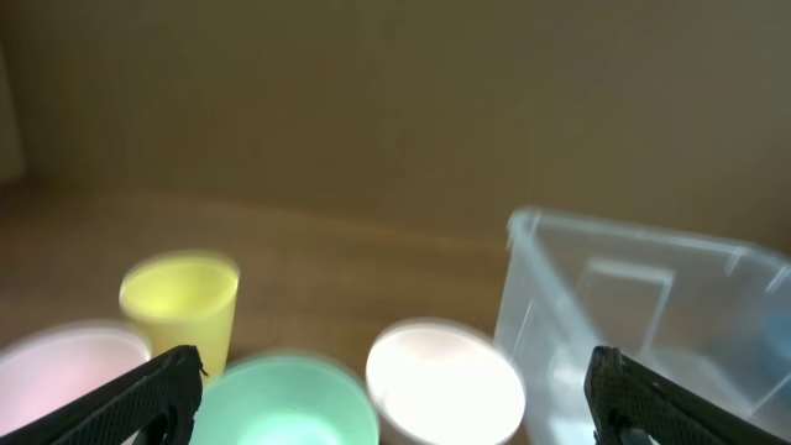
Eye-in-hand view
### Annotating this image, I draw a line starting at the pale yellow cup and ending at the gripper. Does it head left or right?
right

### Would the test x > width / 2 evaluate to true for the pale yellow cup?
no

